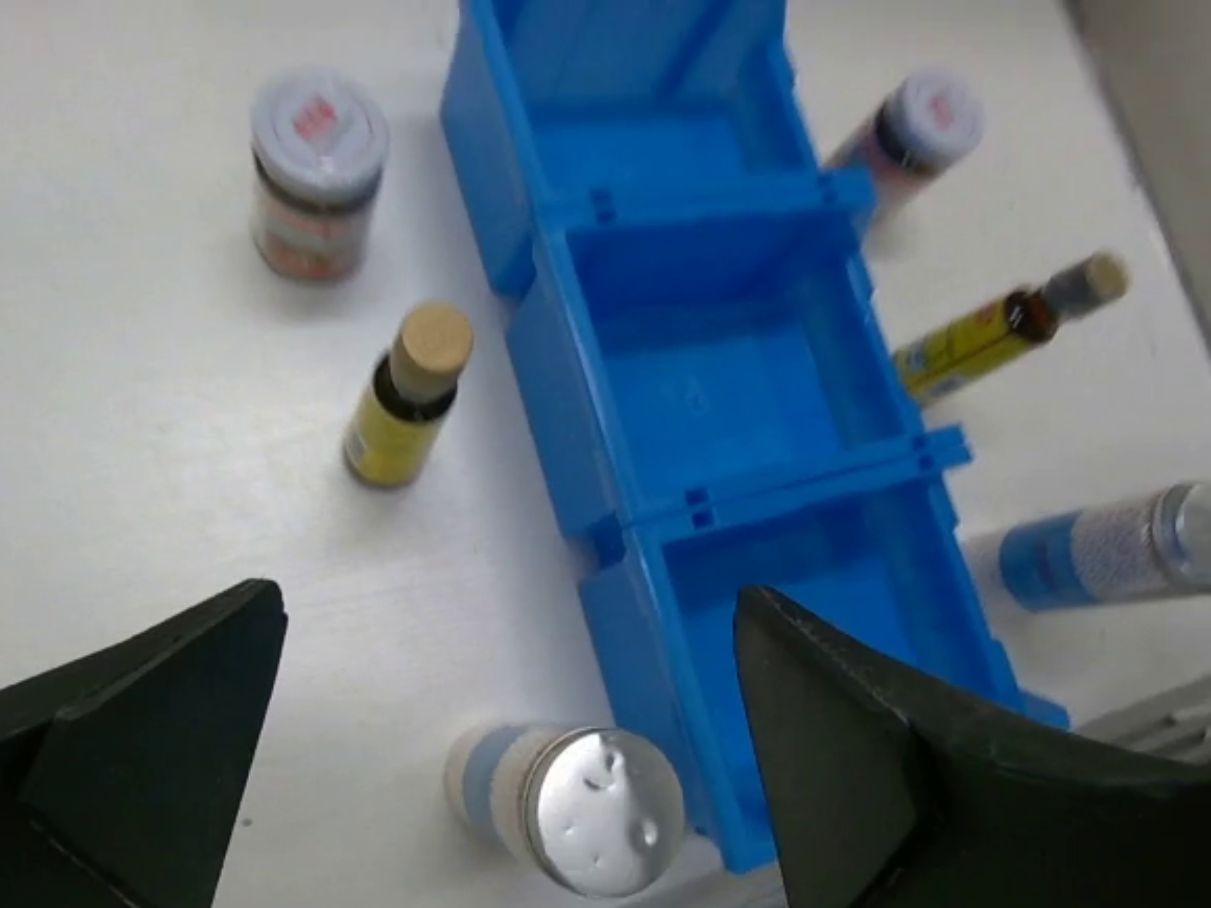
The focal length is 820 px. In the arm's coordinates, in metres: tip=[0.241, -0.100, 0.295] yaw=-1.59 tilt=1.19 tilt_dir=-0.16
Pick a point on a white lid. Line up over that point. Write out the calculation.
White lid: pixel (320, 130)
Spot straight below the gripper: (339, 690)
Error right in the picture ≈ -0.036 m
Error up in the picture ≈ 0.243 m
Picture right, in the arm's axes = (cos(yaw), sin(yaw)) = (cos(-1.59), sin(-1.59)) = (-0.019, -1.000)
Picture up, in the arm's axes = (-sin(yaw), cos(yaw)) = (1.000, -0.019)
Move = error right · picture right + error up · picture up = -0.036 · (-0.019, -1.000) + 0.243 · (1.000, -0.019) = (0.244, 0.031) m
Target = tip + move = (0.241, -0.100) + (0.244, 0.031) = (0.485, -0.069) m
Distance to move = √(0.244² + 0.031²) = 0.246 m
Lined up to begin with (within 0.02 m)? 0.246 ≥ 0.02, so no
